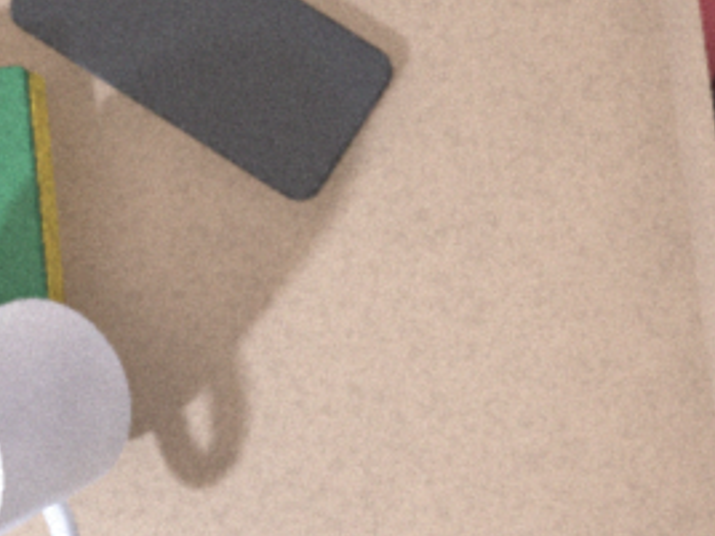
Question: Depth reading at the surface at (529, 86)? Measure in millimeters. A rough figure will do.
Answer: 639 mm

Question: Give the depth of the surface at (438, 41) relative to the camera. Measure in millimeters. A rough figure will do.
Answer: 644 mm

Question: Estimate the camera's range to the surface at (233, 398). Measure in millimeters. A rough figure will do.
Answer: 650 mm

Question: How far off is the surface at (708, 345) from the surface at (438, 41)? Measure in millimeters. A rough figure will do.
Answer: 179 mm

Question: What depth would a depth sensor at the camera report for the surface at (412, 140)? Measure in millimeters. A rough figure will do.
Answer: 644 mm

